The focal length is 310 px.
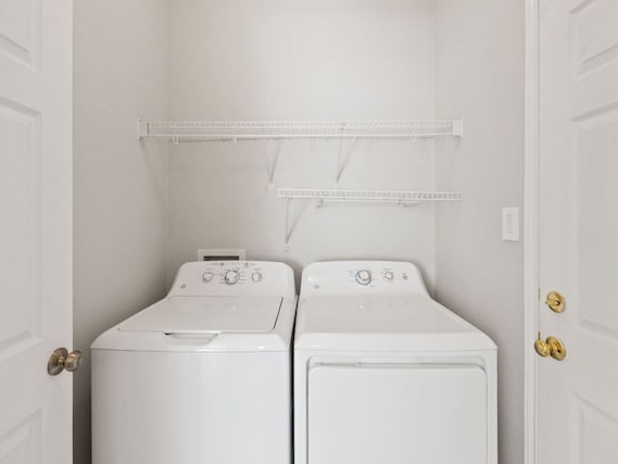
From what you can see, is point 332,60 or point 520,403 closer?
point 520,403

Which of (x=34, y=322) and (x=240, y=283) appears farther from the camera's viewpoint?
(x=240, y=283)

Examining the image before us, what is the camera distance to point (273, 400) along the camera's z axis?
1.04 m

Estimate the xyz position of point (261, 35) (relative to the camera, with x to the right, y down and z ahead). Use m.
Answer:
(-0.28, -1.16, 1.85)

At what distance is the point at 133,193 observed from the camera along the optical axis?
150 cm

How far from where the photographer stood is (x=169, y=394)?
103cm

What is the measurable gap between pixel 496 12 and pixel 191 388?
5.86 ft

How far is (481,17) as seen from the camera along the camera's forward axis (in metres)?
1.37

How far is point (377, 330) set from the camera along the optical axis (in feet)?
3.72

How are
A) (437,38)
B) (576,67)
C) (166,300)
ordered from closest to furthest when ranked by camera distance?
(576,67) → (166,300) → (437,38)

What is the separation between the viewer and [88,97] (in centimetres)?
119

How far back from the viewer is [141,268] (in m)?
1.59

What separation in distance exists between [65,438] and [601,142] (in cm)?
165

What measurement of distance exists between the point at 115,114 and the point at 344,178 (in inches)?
47.0

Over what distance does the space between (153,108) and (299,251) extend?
1.13 metres

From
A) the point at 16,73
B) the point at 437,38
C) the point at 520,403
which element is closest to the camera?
the point at 16,73

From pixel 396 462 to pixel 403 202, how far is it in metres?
1.27

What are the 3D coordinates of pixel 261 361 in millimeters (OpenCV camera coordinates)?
(-161, 433, 1048)

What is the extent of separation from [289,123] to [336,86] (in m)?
0.42

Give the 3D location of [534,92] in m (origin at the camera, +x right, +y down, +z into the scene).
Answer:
(0.72, -0.44, 1.02)

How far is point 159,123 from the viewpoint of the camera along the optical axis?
161 centimetres

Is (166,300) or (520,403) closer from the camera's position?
(520,403)

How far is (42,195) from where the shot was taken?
798 millimetres
